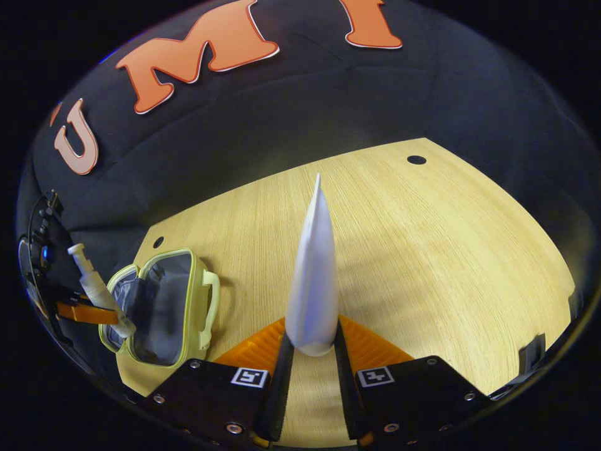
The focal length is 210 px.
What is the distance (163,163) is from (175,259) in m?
0.320

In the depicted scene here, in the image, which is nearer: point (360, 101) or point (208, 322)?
point (208, 322)

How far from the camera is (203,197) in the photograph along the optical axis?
1.985 ft

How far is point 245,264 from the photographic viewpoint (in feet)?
1.298

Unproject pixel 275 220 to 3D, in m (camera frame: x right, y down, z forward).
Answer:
(-0.058, -0.014, 0.468)

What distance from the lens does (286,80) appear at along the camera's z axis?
0.351 m

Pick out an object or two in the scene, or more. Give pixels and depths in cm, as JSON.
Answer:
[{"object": "white tube", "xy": [313, 275], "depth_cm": 11.2}, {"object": "suitcase", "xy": [164, 307], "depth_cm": 34.6}]

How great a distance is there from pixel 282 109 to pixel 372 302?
507mm

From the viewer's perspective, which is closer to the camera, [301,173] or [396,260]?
[396,260]

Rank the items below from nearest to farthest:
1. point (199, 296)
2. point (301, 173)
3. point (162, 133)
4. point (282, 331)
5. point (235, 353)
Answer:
point (235, 353) → point (282, 331) → point (199, 296) → point (162, 133) → point (301, 173)

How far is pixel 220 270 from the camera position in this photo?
0.402 meters

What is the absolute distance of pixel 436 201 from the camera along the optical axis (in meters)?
0.355

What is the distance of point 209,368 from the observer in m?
0.063

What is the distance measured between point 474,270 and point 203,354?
0.486 m

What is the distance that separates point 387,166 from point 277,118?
1.053 ft

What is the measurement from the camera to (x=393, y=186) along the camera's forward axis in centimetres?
42.2

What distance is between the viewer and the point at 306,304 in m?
0.109

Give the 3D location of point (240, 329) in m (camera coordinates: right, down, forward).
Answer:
(-0.105, 0.201, 0.288)
